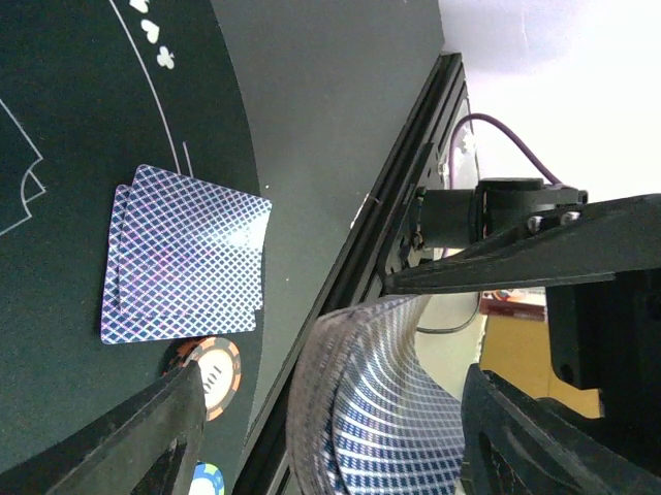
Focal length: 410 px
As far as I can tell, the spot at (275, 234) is 10 in from the camera.
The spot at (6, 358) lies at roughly 5 in from the camera.
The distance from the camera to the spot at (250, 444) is 10 in.
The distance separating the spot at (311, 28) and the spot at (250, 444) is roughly 11 in.
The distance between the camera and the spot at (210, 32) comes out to 8 in.
